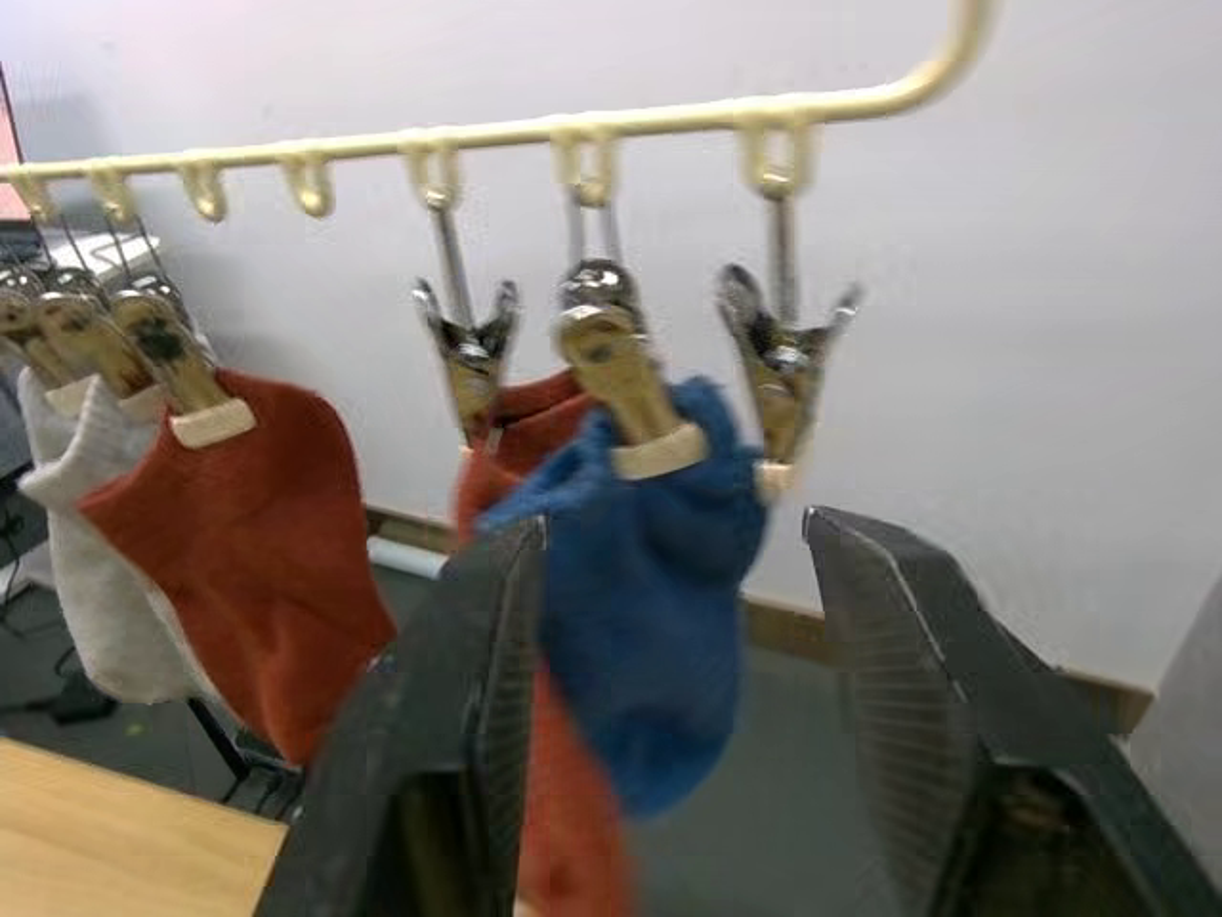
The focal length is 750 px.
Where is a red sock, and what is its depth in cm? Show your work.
Position in the image: (243, 526)
Edges: (183, 627), (358, 493)
Span in the image = sqrt((358 - 183)^2 + (627 - 493)^2) = 220 px
Physical span ≈ 8.1 cm
Depth = focal length * physical span / span in the image = 750 * 8.1 / 220 = 27.6 cm
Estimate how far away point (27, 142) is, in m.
1.100
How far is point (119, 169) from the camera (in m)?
0.203
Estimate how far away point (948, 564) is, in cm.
8.0
